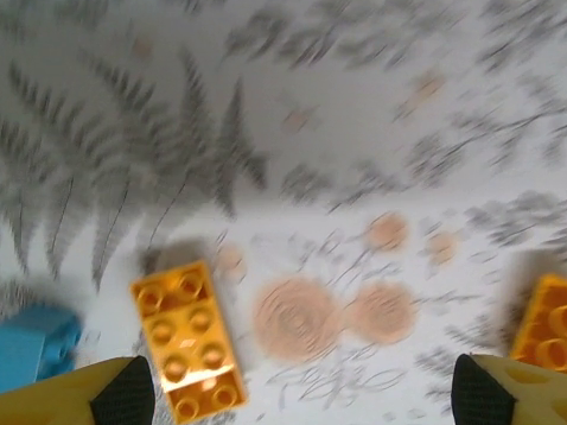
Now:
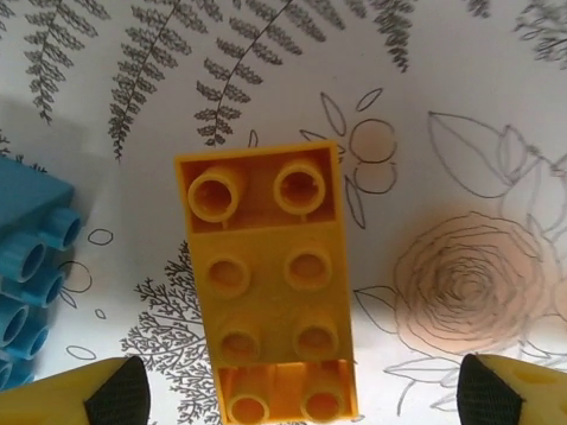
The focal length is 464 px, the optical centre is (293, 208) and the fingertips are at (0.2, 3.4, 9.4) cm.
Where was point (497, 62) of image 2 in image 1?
[278, 208]
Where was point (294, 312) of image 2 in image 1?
[200, 349]
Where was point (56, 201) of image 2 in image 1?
[69, 321]
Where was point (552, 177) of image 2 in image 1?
[321, 257]
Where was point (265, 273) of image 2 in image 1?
[181, 332]
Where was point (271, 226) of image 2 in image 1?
[179, 307]
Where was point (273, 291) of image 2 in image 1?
[187, 340]
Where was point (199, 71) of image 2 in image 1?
[135, 240]
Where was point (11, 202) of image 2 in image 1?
[48, 324]
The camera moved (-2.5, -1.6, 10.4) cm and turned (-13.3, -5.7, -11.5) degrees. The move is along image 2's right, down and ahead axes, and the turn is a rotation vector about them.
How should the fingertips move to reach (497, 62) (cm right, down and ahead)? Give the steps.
Same point in image 1: (278, 208)
Lens distortion: small
With the camera's turn undone = (278, 208) rotated by (13.3, 5.7, 11.5) degrees = (336, 100)
Disparity in x = 336 - 497 = -161 px
Pixels from centre = 336 - 293 = 43 px
Depth = (focal length * move right - pixels from centre * move ahead) / disparity = (464 * (-2.5) - 43 * 10.4) / (-161) = (-1160 - 447.2) / (-161) = -1607.2 / (-161) = 10.0 cm
Right of the camera = (x - centre x) * depth / focal length = (497 - 293) * 10.0 / 464 = 4.4 cm
Down from the camera = (y - centre y) * depth / focal length = (62 - 208) * 10.0 / 464 = -3.1 cm
Offset = (right, down, depth) - fingertips = (4.4, -3.1, 10.0) - (0.2, 3.4, 9.4) = (4.2, -6.5, 0.6) cm
Would closing now pinch that exact spot? no
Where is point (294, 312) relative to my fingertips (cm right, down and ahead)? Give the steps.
Same point in image 1: (200, 349)
Lens distortion: small
With the camera's turn undone = (200, 349) rotated by (13.3, 5.7, 11.5) degrees = (235, 221)
Disparity in y = 221 - 312 = -91 px
Pixels from centre = 221 - 208 = 13 px
Depth = (focal length * move down - pixels from centre * move ahead) / disparity = (464 * (-1.6) - 13 * 10.4) / (-91) = (-742.4 - 135.2) / (-91) = -877.6 / (-91) = 9.6 cm
Right of the camera = (x - centre x) * depth / focal length = (294 - 293) * 9.6 / 464 = 0.0 cm
Down from the camera = (y - centre y) * depth / focal length = (312 - 208) * 9.6 / 464 = 2.2 cm
Offset = (right, down, depth) - fingertips = (0.0, 2.2, 9.6) - (0.2, 3.4, 9.4) = (-0.2, -1.2, 0.2) cm
Would closing now pinch that exact spot? maybe
